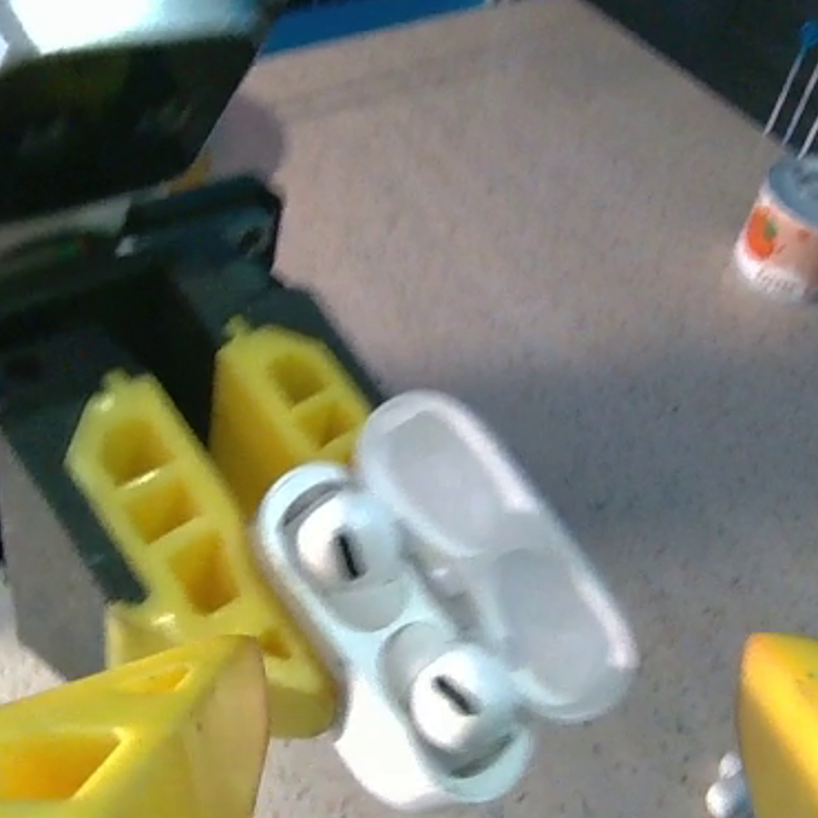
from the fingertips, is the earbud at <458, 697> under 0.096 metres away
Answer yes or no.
Yes.
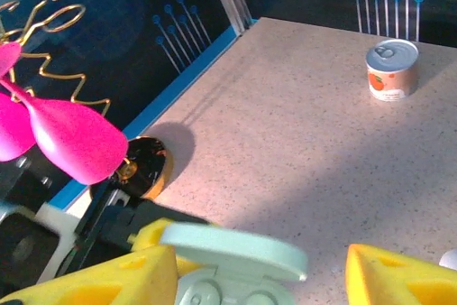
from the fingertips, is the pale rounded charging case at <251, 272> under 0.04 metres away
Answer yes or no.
No.
